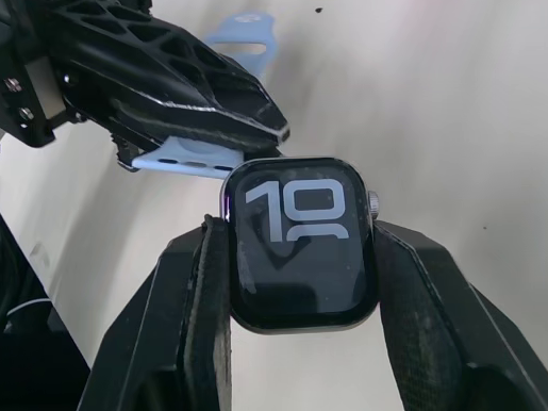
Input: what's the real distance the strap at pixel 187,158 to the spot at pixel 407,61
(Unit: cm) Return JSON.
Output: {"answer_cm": 10}
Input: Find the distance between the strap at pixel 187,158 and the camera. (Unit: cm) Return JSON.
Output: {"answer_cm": 11}
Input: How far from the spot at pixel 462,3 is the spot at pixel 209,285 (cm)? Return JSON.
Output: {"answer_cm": 14}
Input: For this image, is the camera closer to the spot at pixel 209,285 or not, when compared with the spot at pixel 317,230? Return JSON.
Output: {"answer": true}
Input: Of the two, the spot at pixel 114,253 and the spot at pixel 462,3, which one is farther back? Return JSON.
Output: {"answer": "spot at pixel 114,253"}
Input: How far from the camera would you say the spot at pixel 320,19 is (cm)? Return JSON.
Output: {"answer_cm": 19}
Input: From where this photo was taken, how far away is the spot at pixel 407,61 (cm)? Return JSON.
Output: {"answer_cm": 16}
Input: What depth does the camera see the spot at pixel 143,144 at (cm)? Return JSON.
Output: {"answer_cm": 12}
